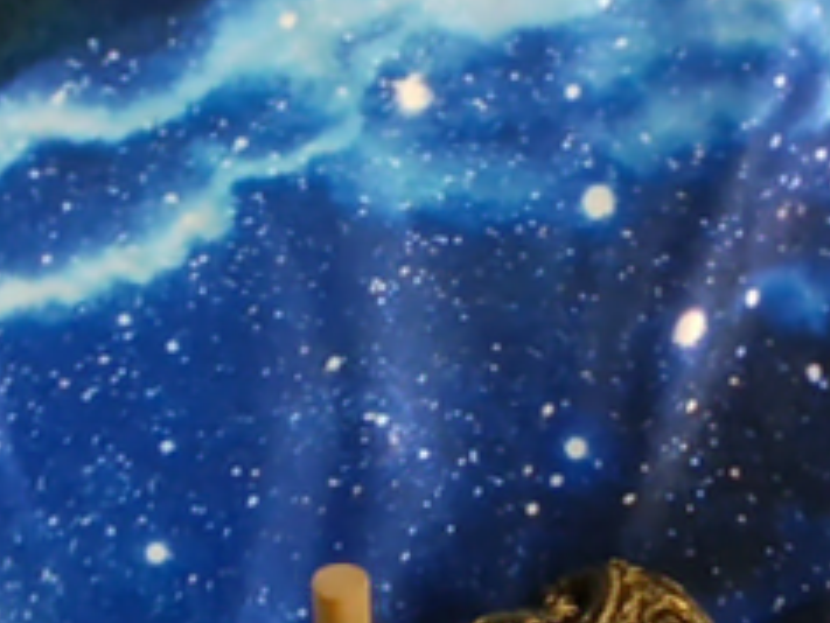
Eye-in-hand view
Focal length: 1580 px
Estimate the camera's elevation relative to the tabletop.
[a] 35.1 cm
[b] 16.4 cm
a

